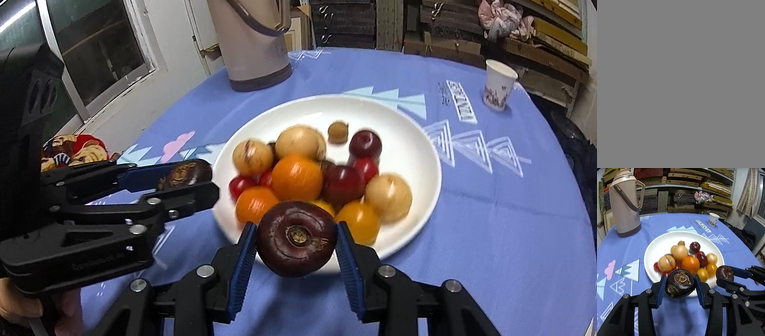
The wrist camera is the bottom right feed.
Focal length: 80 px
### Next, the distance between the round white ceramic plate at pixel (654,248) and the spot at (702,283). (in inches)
approx. 8.7 inches

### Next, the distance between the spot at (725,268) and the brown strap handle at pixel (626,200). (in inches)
approx. 16.5 inches

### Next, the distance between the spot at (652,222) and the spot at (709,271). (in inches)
approx. 17.0 inches

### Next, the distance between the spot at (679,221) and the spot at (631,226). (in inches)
approx. 12.0 inches

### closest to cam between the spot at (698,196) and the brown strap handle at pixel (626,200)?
the brown strap handle at pixel (626,200)

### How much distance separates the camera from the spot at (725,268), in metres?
approx. 0.130 metres

